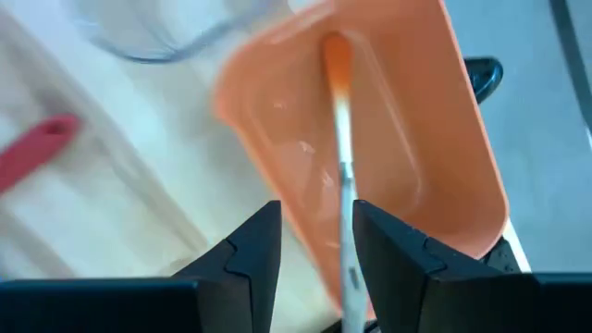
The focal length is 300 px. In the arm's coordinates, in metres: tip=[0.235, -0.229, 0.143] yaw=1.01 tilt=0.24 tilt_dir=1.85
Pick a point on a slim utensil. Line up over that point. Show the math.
Slim utensil: at (342, 139)
Spot straight below the gripper: (278, 154)
Offset right in the picture ≈ 0.043 m
Offset up in the picture ≈ 0.016 m
Picture right, in the arm's axes = (cos(yaw), sin(yaw)) = (cos(1.01), sin(1.01)) = (0.532, 0.847)
Picture up, in the arm's axes = (-sin(yaw), cos(yaw)) = (-0.847, 0.532)
Move = offset right · picture right + offset up · picture up = 0.043 · (0.532, 0.847) + 0.016 · (-0.847, 0.532) = (0.009, 0.045) m
New position = tip + move = (0.235, -0.229) + (0.009, 0.045) = (0.244, -0.184) m
Distance to move = √(0.009² + 0.045²) = 0.046 m
Lined up already (within 0.02 m)? 0.046 ≥ 0.02, so no
